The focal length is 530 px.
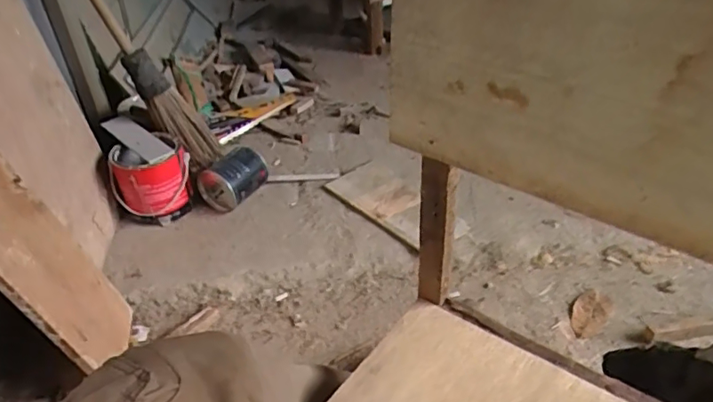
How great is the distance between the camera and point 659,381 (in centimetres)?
72.7

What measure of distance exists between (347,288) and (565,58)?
76.4cm

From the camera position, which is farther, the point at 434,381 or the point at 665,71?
the point at 434,381

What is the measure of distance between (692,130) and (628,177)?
0.177 feet

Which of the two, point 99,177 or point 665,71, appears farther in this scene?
point 99,177

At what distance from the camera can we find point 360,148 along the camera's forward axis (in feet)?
4.797

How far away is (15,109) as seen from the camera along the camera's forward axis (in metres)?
0.924

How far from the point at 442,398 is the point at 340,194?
0.790 m

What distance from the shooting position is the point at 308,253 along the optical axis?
109.5cm

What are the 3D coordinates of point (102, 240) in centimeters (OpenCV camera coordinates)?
(-53.8, 8.4, 112.8)

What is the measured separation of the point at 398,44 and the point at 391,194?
0.784 meters

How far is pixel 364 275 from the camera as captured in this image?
107.6 centimetres

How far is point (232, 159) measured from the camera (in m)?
1.223

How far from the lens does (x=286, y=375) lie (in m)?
0.513

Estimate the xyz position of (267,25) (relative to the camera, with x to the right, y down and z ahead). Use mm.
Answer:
(-436, -856, 2595)

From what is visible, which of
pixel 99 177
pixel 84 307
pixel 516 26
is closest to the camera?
pixel 516 26

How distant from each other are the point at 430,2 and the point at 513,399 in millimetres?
363

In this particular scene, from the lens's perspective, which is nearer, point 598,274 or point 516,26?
point 516,26

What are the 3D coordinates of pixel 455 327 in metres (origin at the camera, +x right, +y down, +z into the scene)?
(0.107, 0.137, 0.573)

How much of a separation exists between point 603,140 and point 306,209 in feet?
2.932

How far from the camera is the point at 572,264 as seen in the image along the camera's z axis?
1.089 metres

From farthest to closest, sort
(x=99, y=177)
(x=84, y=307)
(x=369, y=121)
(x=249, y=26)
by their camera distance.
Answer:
(x=249, y=26) > (x=369, y=121) > (x=99, y=177) > (x=84, y=307)

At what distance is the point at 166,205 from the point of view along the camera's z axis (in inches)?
47.02
